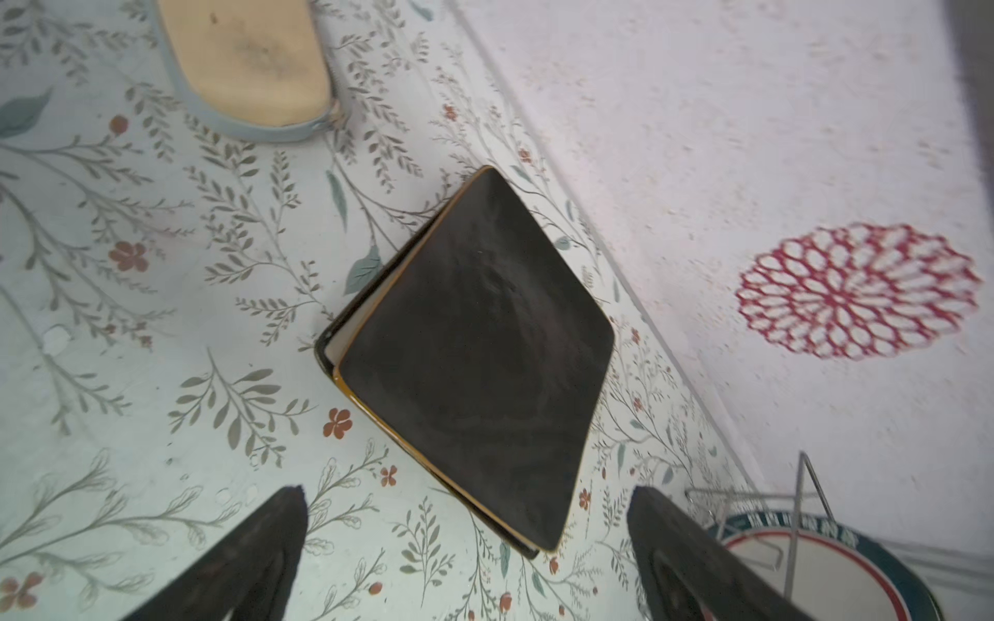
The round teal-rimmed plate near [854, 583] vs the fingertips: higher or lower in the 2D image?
lower

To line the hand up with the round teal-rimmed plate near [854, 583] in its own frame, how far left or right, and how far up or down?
12.5 in to the right; 8.9 in down

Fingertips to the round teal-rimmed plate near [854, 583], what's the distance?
15.8 in

